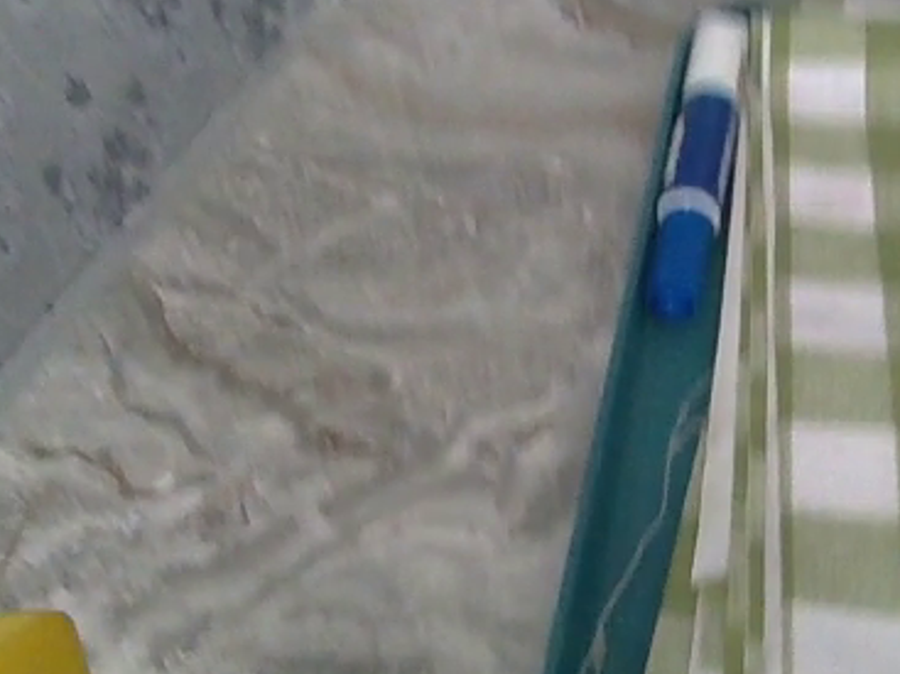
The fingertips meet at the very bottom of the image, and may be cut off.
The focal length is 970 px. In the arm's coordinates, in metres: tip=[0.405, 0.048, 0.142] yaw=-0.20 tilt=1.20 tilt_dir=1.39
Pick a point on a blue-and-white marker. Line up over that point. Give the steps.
Blue-and-white marker: at (690, 194)
Going straight down, the gripper lands: below the picture
Offset right in the picture: about 0.033 m
Offset up in the picture: about 0.180 m
Picture right, in the arm's axes = (cos(yaw), sin(yaw)) = (cos(-0.20), sin(-0.20)) = (0.980, -0.199)
Picture up, in the arm's axes = (-sin(yaw), cos(yaw)) = (0.199, 0.980)
Move = offset right * picture right + offset up * picture up = 0.033 * (0.980, -0.199) + 0.180 * (0.199, 0.980) = (0.068, 0.170) m
New position = tip + move = (0.405, 0.048) + (0.068, 0.170) = (0.473, 0.218) m
Distance to move = sqrt(0.068^2 + 0.170^2) = 0.183 m
Already lined up (within 0.02 m)? 0.183 >= 0.02, so no
